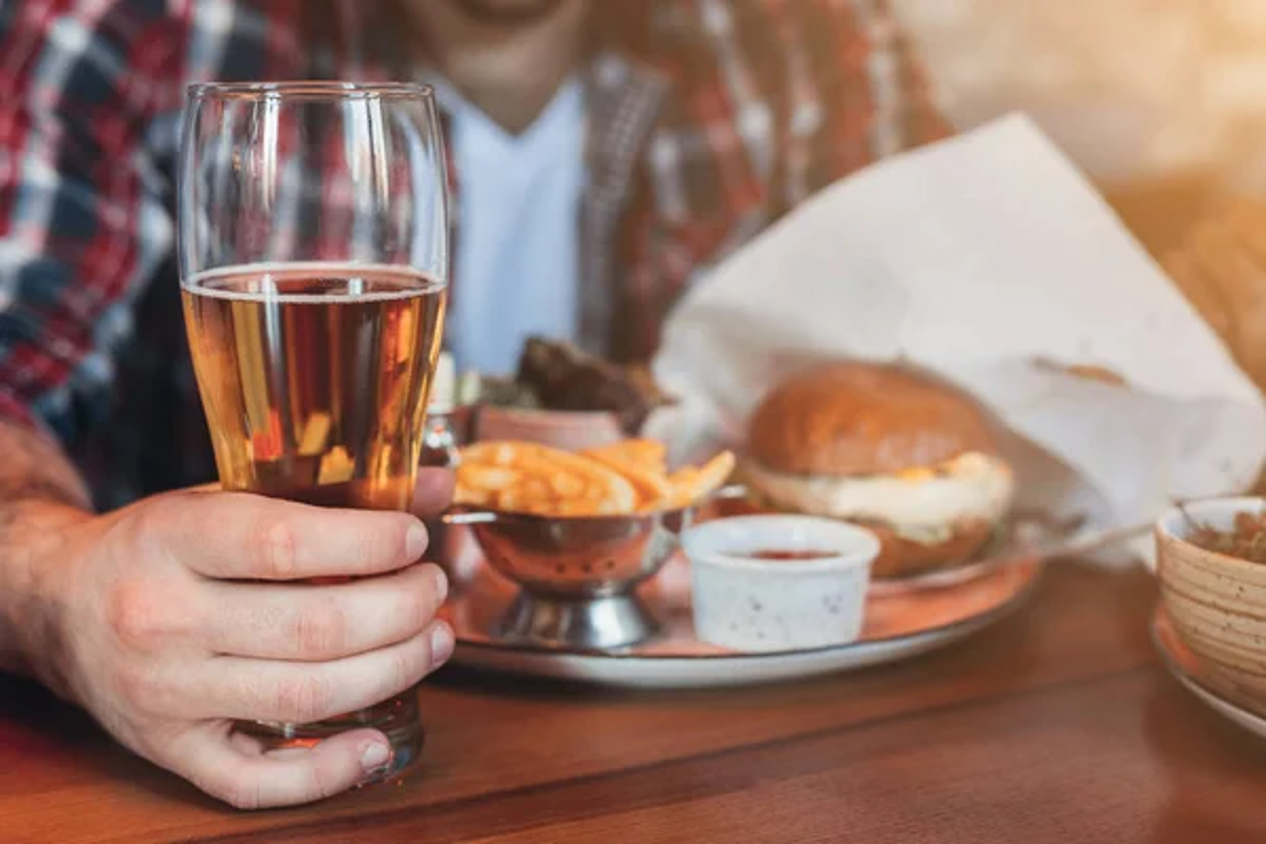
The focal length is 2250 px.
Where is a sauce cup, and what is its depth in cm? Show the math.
Position in the image: (779, 581)
Edges: (693, 583), (868, 581)
Apparent span = √((868 − 693)² + (583 − 581)²) = 175 px
Real span ≈ 6.5 cm
Distance from the camera = focal length × real span / apparent span = 2250 × 6.5 / 175 = 83.6 cm
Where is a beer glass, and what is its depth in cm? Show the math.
Position in the image: (319, 304)
Edges: (300, 83), (389, 773)
Apparent span = √((389 − 300)² + (773 − 83)²) = 696 px
Real span ≈ 21.9 cm
Distance from the camera = focal length × real span / apparent span = 2250 × 21.9 / 696 = 70.8 cm
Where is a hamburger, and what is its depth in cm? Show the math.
Position in the image: (883, 461)
Edges: (756, 412), (1007, 509)
Apparent span = √((1007 − 756)² + (509 − 412)²) = 269 px
Real span ≈ 11.3 cm
Distance from the camera = focal length × real span / apparent span = 2250 × 11.3 / 269 = 94.5 cm
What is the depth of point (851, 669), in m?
0.836
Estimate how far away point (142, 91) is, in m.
1.247
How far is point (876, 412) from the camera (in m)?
0.952
